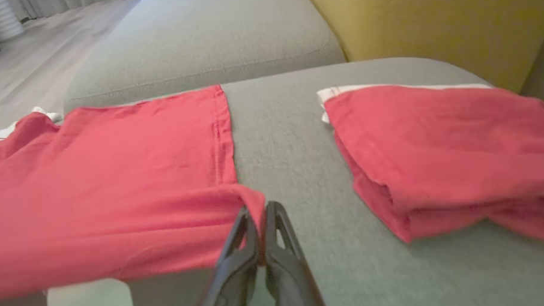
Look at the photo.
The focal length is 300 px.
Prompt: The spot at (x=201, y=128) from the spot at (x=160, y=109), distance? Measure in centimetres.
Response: about 7 centimetres

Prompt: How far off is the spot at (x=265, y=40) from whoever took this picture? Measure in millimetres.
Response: about 548 millimetres

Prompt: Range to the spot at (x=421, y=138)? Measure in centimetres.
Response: about 19 centimetres

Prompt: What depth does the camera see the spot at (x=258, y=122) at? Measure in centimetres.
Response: about 29 centimetres

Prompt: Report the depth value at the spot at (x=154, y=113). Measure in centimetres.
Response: about 31 centimetres

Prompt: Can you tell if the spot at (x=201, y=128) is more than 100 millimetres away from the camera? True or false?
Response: true

